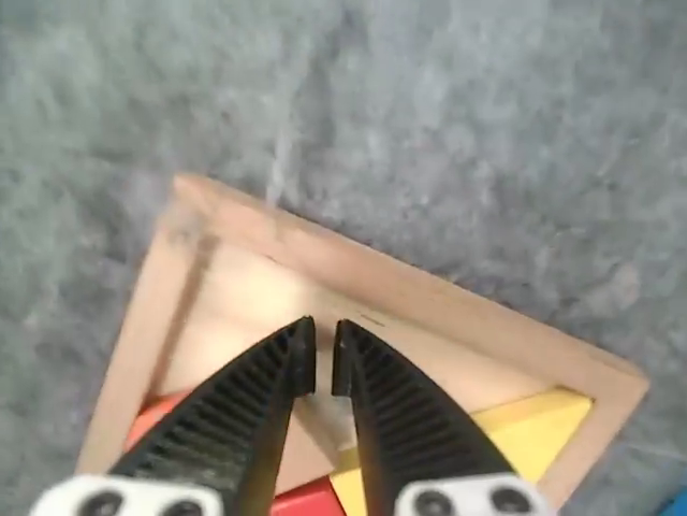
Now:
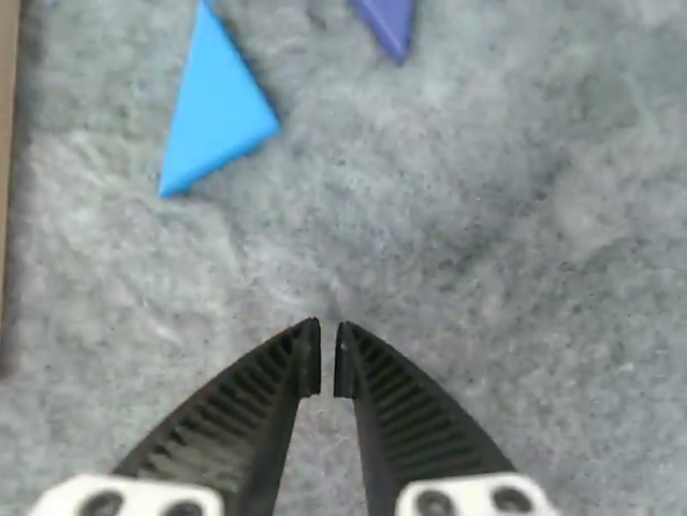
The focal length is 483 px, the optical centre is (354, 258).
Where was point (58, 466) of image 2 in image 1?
out of view
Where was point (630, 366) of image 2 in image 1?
out of view
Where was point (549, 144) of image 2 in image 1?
out of view
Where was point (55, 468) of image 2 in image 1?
out of view
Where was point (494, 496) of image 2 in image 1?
on the gripper
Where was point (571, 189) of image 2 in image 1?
out of view
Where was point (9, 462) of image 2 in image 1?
out of view
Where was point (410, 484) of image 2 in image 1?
on the gripper
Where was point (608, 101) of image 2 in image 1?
out of view
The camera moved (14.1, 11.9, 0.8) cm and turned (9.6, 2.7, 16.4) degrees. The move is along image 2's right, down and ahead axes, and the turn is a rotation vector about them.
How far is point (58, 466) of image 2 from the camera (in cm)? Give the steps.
In image 1: out of view, so can't triangulate
Estimated depth ≈ 13.5 cm
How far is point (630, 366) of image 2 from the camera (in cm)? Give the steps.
In image 1: out of view, so can't triangulate
Estimated depth ≈ 14.5 cm
